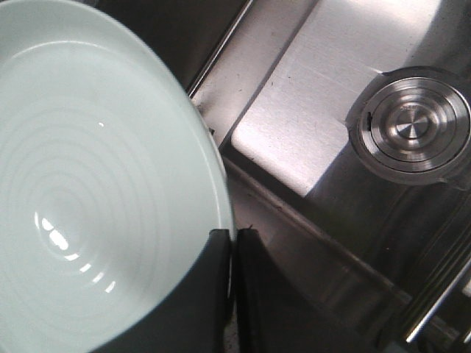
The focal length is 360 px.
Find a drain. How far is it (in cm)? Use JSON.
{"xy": [409, 132], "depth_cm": 45.1}
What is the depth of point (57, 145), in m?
0.154
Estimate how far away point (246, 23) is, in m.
0.531
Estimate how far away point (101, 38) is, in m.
0.138
